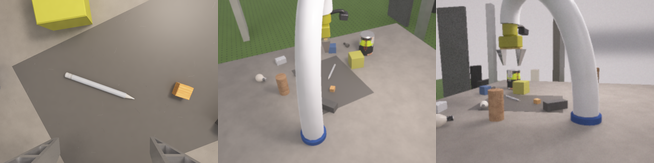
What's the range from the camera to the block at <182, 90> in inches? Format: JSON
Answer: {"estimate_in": 10.1}
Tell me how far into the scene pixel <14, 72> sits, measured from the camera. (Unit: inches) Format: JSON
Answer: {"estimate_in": 11.0}
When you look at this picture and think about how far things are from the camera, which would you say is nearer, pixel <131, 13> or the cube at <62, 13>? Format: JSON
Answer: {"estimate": "cube at <62, 13>"}
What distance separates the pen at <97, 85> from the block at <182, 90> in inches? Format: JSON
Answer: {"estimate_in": 5.0}
